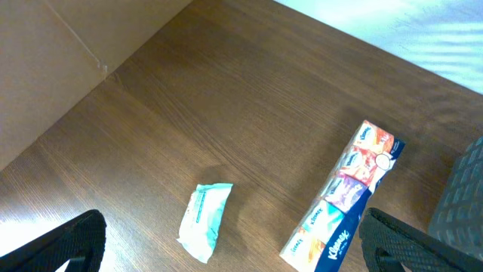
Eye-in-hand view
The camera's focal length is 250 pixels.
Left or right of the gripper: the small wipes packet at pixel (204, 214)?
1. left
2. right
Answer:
1
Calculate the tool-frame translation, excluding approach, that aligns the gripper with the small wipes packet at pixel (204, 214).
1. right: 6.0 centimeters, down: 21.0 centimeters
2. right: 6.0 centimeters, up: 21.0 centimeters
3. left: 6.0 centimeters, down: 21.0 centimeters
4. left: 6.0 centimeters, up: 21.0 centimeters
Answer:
3
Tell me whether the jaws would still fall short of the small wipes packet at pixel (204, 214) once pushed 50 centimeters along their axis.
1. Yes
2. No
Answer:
2
